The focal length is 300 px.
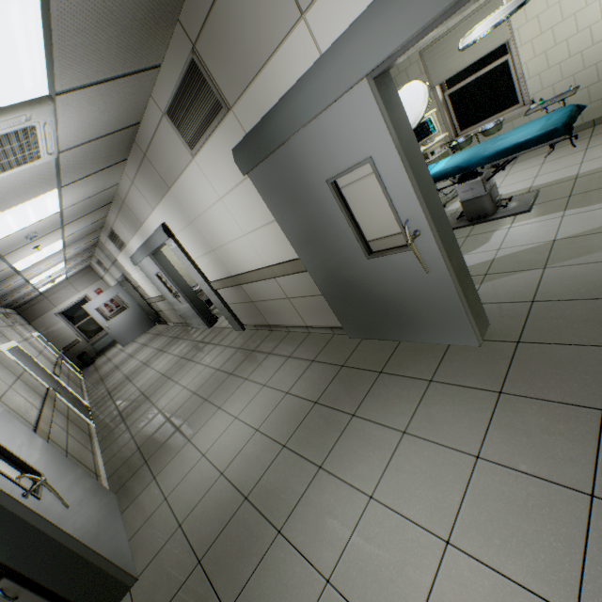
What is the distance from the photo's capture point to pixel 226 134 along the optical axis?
283 centimetres

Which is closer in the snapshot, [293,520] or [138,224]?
[293,520]

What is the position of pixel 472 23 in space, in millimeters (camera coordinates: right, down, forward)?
(2789, -4501, 4891)

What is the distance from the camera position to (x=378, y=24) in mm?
1496

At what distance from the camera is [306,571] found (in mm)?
1804

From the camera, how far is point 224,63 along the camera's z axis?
2340 millimetres

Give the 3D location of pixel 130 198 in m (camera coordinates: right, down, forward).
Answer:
(-2.99, -1.81, 5.28)

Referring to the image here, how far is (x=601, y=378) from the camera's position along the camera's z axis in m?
1.79

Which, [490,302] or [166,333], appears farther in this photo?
[166,333]

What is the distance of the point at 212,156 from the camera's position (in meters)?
3.16

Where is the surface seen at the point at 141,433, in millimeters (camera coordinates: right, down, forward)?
(-2427, 2012, 4582)

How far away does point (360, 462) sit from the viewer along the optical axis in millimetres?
2197

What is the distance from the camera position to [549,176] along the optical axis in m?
4.23

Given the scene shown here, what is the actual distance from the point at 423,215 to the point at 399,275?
1.93ft

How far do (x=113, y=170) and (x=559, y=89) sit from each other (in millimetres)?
7022

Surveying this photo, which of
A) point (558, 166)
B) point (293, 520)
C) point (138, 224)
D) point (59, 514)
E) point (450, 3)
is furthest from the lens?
point (138, 224)

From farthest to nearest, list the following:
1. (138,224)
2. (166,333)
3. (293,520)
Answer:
(166,333), (138,224), (293,520)

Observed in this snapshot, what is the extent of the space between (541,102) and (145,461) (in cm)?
769

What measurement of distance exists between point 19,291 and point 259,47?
10.1 meters

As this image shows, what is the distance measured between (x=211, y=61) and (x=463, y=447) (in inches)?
133

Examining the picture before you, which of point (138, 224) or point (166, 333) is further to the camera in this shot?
point (166, 333)

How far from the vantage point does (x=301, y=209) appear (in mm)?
2723

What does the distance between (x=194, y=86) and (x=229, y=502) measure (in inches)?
143
